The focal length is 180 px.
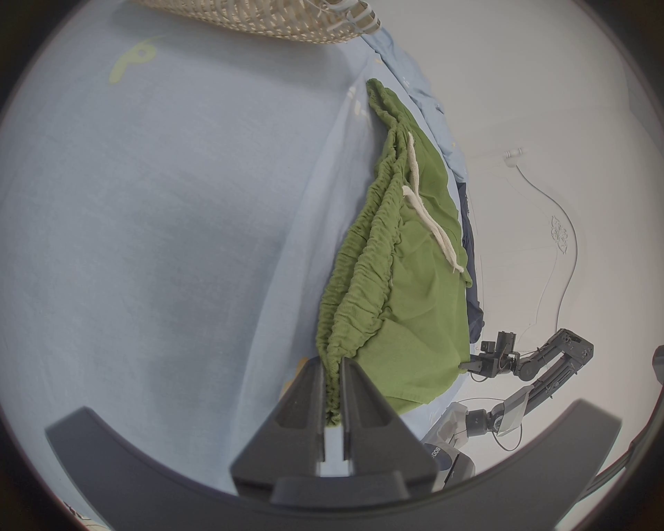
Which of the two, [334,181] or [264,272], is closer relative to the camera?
[264,272]

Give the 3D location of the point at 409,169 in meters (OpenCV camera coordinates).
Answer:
(0.077, -0.095, 0.156)

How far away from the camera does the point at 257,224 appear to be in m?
0.076

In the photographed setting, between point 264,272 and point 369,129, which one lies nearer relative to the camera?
point 264,272

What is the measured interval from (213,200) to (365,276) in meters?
0.083

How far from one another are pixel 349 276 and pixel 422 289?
7.2 centimetres

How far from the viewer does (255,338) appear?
7.0cm

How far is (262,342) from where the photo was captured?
0.072m

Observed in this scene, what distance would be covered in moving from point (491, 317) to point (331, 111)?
1123mm

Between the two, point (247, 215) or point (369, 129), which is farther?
point (369, 129)

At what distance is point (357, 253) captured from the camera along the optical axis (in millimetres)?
107

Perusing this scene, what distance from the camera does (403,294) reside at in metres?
0.120

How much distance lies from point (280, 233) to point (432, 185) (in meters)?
0.215

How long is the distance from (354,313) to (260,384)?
0.190ft

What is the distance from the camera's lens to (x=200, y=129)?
5.8cm

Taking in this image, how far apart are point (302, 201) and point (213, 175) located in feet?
0.152

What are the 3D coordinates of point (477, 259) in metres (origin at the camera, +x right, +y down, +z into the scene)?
(0.868, -0.040, 0.892)

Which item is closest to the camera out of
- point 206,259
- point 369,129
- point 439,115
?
point 206,259

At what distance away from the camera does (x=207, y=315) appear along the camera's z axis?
0.192 feet

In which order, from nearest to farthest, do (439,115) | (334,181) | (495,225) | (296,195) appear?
(296,195) → (334,181) → (439,115) → (495,225)

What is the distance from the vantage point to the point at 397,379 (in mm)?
118

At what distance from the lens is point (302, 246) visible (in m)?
0.092

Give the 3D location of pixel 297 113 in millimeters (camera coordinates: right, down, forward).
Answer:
(-23, -102, 96)
